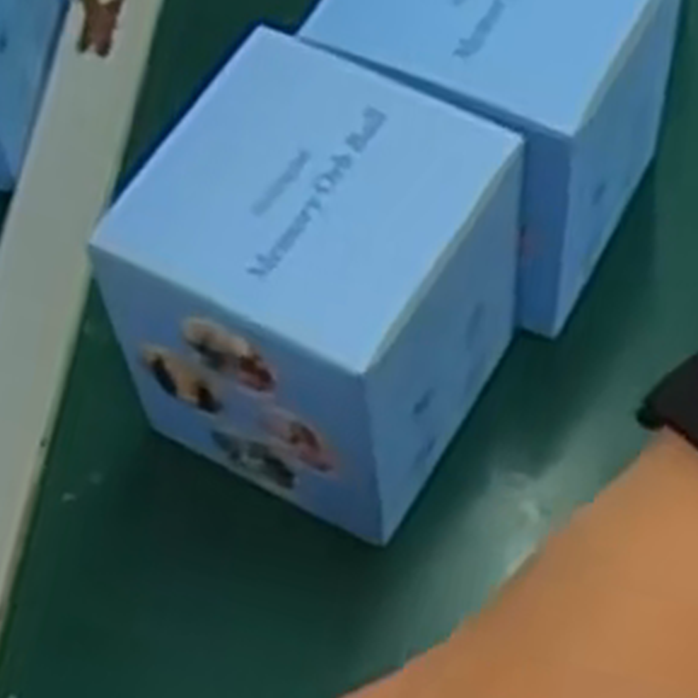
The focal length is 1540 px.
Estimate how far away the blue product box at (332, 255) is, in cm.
53.2
